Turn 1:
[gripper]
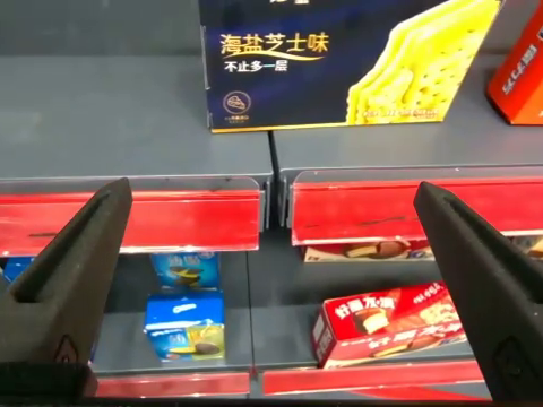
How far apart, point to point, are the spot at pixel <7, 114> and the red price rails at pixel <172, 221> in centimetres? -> 14.7 centimetres.
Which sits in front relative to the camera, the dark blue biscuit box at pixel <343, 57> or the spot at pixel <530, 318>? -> The spot at pixel <530, 318>.
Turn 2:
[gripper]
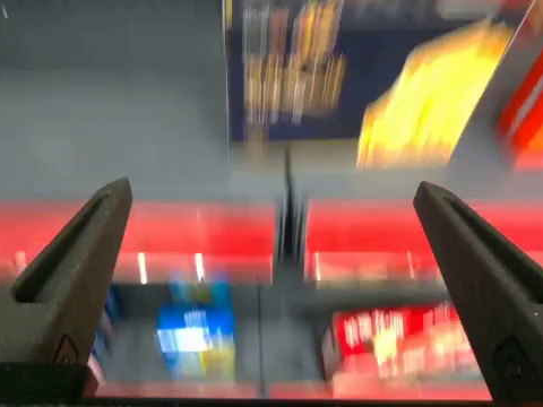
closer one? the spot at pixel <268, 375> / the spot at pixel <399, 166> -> The spot at pixel <399, 166>.
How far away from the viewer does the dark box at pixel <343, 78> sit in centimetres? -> 21.9 centimetres.
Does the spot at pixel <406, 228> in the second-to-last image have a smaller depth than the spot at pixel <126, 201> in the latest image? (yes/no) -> No.
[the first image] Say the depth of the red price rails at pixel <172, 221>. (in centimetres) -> 21.2 centimetres.
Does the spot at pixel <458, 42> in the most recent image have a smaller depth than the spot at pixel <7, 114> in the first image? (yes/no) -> Yes.
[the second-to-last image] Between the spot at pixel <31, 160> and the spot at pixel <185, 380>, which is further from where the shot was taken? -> The spot at pixel <185, 380>.
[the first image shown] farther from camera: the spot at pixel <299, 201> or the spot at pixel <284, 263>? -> The spot at pixel <284, 263>.
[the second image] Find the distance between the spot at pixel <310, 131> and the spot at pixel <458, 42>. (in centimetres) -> 9.6 centimetres.
